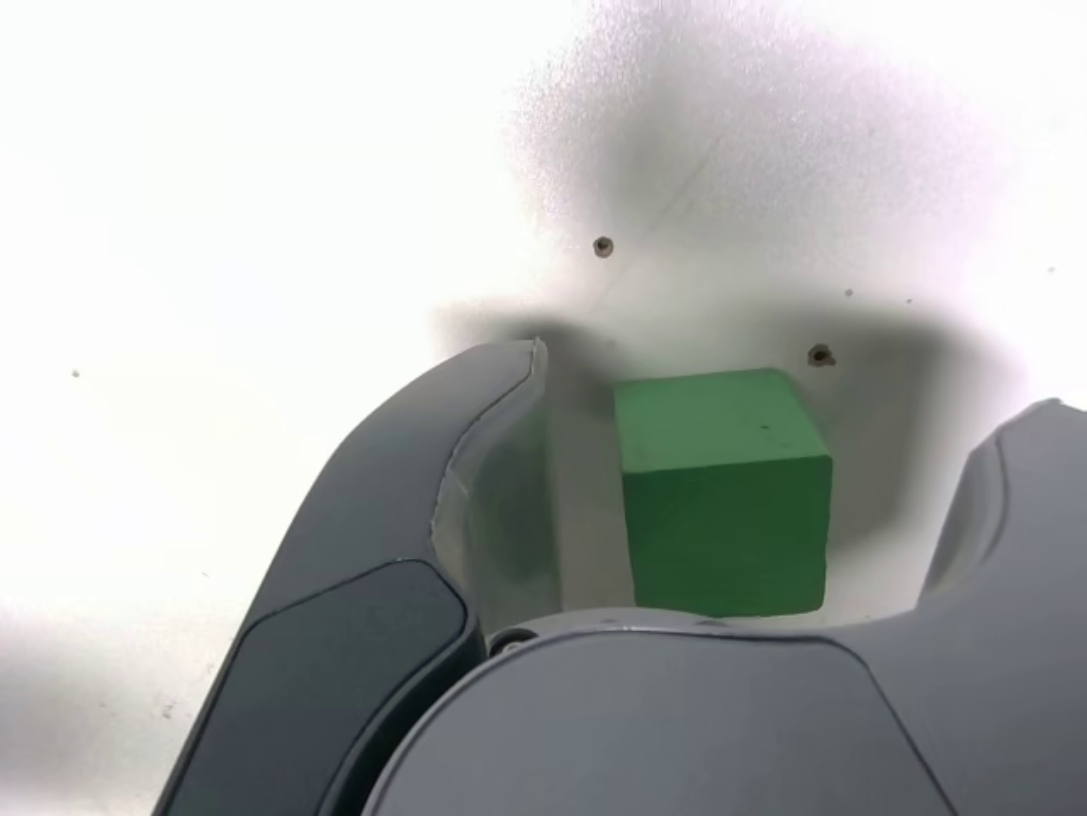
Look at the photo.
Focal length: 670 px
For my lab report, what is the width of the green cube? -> 39 mm.
